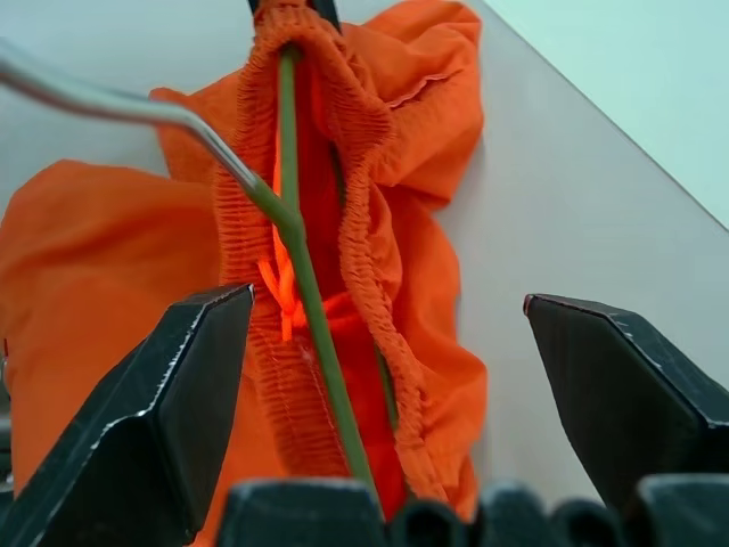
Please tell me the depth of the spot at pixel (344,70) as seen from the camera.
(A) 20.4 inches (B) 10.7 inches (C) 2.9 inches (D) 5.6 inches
D
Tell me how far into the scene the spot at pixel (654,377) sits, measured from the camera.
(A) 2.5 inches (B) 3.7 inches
A
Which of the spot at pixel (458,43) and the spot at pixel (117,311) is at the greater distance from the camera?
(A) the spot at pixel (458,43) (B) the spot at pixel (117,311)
A
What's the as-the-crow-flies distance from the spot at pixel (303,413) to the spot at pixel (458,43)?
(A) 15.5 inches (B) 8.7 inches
B
